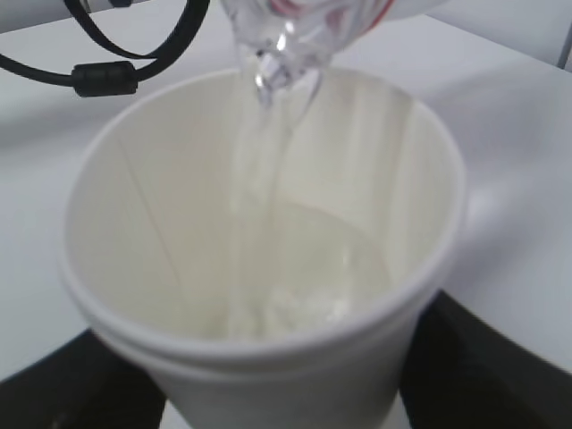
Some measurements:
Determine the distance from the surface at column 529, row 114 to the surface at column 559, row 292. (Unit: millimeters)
Somewhere around 162 mm.
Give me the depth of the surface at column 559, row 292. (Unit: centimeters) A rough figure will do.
20 cm from the camera.
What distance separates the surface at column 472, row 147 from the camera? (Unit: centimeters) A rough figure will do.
Roughly 29 cm from the viewpoint.
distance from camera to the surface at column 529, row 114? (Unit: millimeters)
The depth is 317 mm.
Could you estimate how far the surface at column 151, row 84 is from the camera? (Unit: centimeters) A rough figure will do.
It's 40 cm away.
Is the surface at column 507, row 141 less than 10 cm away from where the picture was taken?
No
